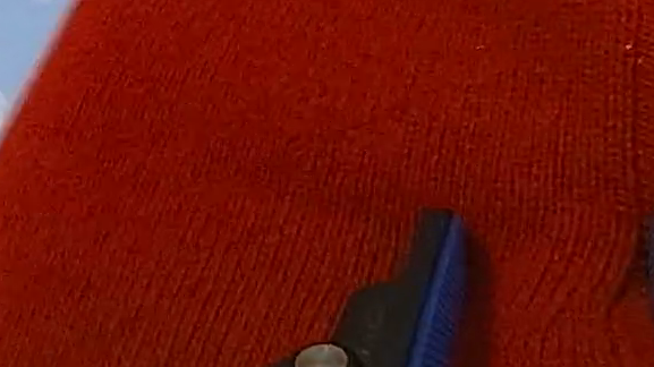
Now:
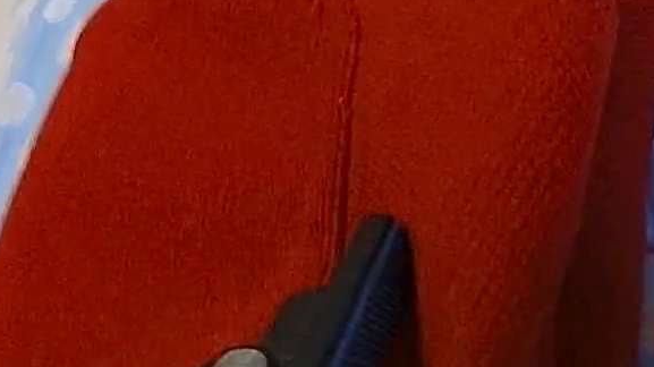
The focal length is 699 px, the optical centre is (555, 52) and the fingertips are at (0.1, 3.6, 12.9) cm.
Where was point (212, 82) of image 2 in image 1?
out of view
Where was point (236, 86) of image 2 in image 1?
[433, 7]
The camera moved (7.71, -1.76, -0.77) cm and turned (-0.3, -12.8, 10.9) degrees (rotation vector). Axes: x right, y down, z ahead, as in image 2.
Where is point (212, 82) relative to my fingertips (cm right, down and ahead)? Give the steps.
In image 1: out of view, so can't triangulate
Depth by eye ≈ 15.5 cm
Right of the camera ≈ -8.3 cm
Down from the camera ≈ 0.7 cm
Offset = (right, down, depth) - fingertips = (-8.3, 0.7, 15.5) - (0.1, 3.6, 12.9) = (-8.4, -2.9, 2.6) cm
If I closed now, would that point be between the fingertips? no
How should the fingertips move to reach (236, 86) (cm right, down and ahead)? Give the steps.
In image 1: (433, 7)
Lens distortion: large, but it mostly cancels out here
With the camera's turn undone = (433, 7) rotated by (0.3, 12.8, -10.9) degrees = (583, 13)
Disparity in x = 583 - 236 = 347 px
Pixels from centre = 583 - 555 = 28 px
Depth = (focal length · move right - pixels from centre · move ahead) / disparity = (699 · 7.71 - 28 · (-0.77)) / 347 = (5389.29 - (-21.56)) / 347 = 5410.85 / 347 = 15.6 cm
Right of the camera ≈ -7.7 cm
Down from the camera ≈ 0.8 cm
Offset = (right, down, depth) - fingertips = (-7.7, 0.8, 15.6) - (0.1, 3.6, 12.9) = (-7.8, -2.8, 2.7) cm
If I closed now, would that point be between the fingertips? no
